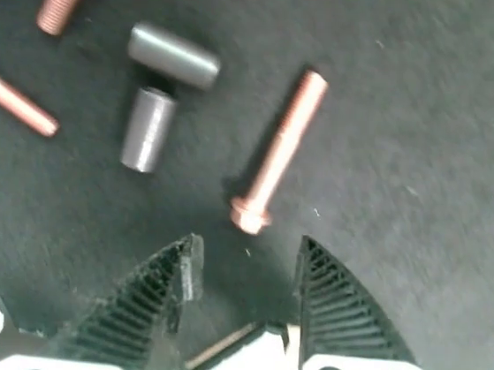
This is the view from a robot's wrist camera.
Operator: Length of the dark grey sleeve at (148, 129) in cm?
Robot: 3.6 centimetres.
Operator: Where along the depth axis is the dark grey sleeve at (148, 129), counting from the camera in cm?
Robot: 17.3 centimetres.
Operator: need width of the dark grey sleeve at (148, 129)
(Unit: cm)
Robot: 1.7 centimetres.
